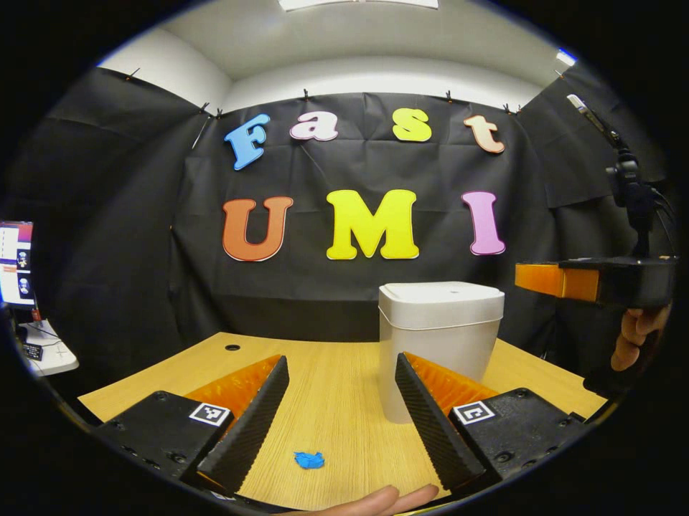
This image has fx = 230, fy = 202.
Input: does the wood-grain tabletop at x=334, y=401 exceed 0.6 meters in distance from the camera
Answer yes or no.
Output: no
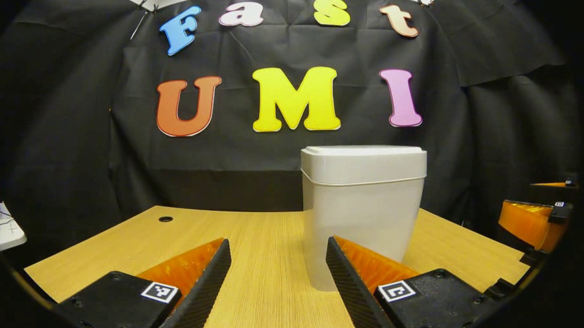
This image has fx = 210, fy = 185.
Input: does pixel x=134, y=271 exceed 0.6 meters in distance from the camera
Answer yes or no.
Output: no
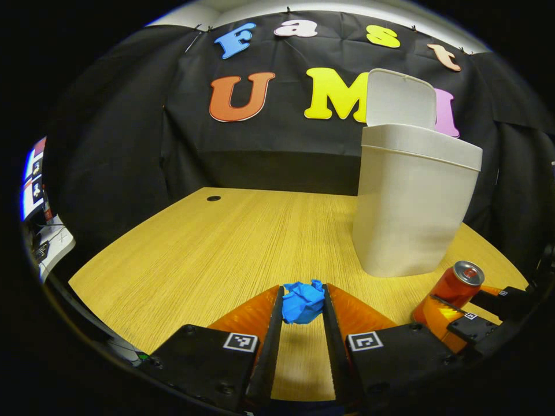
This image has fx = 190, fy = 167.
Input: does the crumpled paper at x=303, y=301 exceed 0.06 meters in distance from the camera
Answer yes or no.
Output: yes
